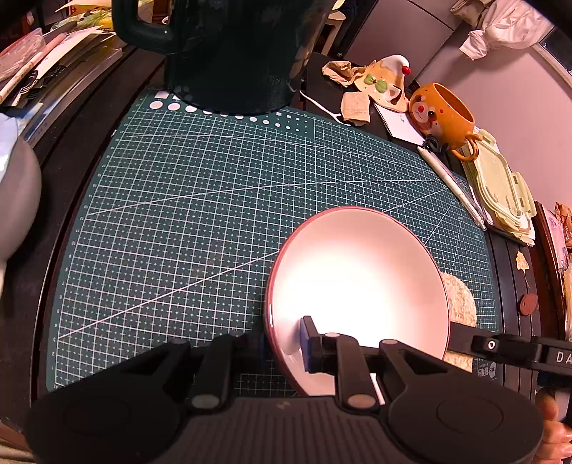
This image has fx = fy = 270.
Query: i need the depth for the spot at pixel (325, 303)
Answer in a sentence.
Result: The depth is 14.9 centimetres.
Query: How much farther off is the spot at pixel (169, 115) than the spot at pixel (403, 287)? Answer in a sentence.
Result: It's 5.1 centimetres farther away.
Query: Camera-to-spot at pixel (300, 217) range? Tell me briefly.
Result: Estimated at 21.0 centimetres.
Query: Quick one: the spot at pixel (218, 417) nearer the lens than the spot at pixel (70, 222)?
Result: Yes.
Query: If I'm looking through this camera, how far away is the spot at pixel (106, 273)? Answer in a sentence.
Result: It's roughly 15.1 centimetres from the lens.
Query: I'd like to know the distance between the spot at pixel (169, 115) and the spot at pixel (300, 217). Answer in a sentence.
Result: The distance is about 15.9 centimetres.
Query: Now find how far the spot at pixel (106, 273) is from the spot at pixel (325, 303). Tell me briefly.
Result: Roughly 14.5 centimetres.
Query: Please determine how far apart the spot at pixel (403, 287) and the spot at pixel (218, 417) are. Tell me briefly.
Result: Roughly 13.8 centimetres.
